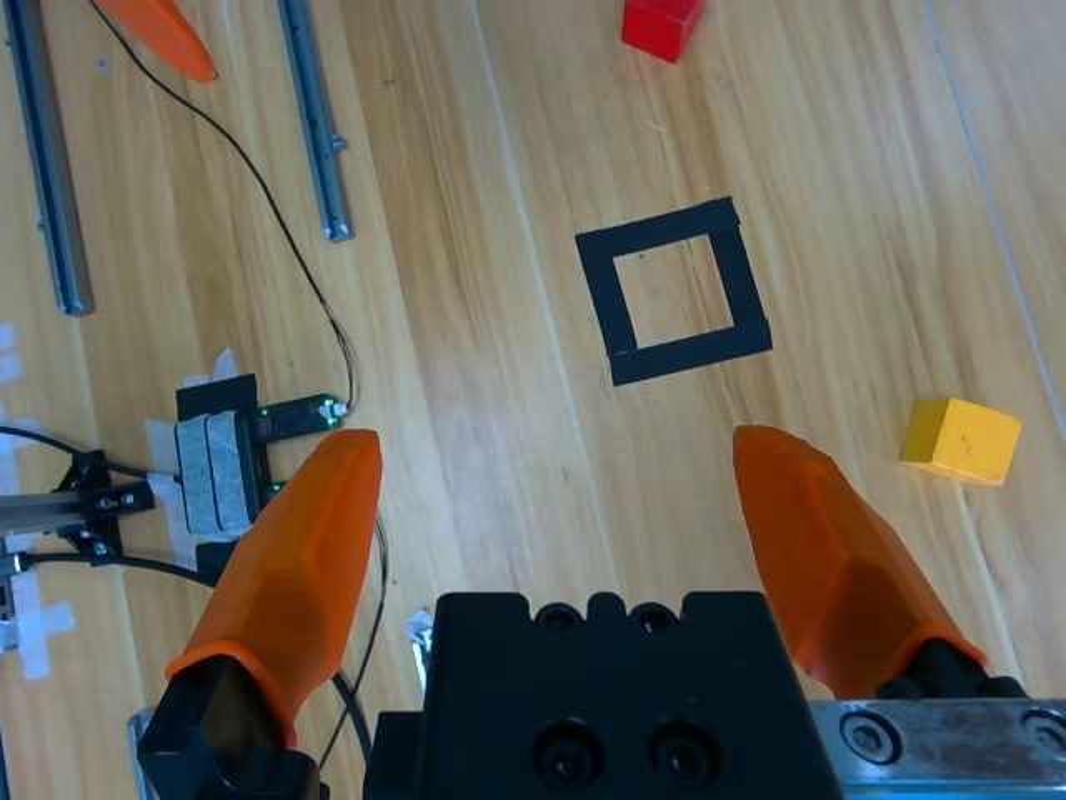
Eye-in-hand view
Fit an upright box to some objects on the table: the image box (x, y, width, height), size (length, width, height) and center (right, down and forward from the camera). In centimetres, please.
yellow cube: [903, 398, 118, 87], [4.6, 4.2, 4.0], [24.4, 2.5, 37.6] cm

